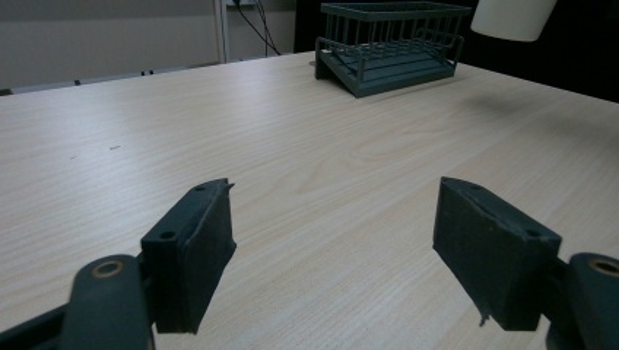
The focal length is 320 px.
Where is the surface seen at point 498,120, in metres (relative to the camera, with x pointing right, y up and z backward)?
(0.243, 0.071, -0.406)

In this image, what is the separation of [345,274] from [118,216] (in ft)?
0.511

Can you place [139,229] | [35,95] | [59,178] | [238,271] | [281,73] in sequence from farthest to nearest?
[281,73] > [35,95] > [59,178] > [139,229] > [238,271]

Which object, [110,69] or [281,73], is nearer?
[281,73]

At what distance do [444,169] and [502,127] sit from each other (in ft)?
0.517

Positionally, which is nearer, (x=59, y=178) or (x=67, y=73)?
(x=59, y=178)

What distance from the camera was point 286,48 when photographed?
187.0 cm

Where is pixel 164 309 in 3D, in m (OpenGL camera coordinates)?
(-0.032, -0.029, -0.068)

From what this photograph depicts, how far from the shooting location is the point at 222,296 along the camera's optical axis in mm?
168

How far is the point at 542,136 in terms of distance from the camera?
37.4 centimetres

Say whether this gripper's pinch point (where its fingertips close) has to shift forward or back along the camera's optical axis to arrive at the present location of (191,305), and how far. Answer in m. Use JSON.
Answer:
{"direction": "back", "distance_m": 0.044}

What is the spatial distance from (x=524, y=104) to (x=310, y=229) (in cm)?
43.2

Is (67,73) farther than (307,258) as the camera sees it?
Yes

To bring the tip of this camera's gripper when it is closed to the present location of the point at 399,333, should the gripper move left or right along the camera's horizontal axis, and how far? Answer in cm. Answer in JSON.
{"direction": "right", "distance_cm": 3.5}

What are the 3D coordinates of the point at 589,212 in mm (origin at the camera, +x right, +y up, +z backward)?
(225, -30, -253)

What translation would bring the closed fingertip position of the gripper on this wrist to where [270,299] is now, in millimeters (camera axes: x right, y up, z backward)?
(-30, -59, -55)

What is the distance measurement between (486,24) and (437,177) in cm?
23.5

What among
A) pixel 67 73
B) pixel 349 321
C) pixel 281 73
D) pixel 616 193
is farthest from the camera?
pixel 67 73

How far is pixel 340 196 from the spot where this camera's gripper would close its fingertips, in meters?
0.137

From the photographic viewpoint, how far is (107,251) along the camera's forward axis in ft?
0.616

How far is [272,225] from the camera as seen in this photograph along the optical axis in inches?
8.52

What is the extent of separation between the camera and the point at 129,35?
1.448 m

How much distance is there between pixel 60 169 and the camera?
25.4 cm

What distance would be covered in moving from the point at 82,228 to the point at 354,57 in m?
0.400

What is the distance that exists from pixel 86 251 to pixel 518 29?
0.469 m

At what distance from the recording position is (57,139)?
0.294 m

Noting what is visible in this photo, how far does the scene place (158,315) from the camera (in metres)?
0.069
